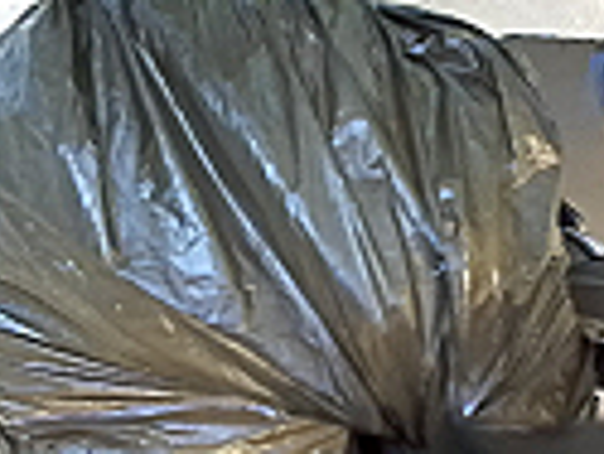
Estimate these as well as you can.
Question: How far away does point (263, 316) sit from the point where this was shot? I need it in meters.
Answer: 0.136 m

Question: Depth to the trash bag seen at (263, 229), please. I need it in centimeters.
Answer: 13.9 cm

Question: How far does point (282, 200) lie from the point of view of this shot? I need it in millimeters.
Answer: 139 mm

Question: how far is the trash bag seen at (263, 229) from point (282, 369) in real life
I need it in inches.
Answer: 1.7 in

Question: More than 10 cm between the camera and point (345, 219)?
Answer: yes

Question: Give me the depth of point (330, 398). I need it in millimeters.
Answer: 131 mm

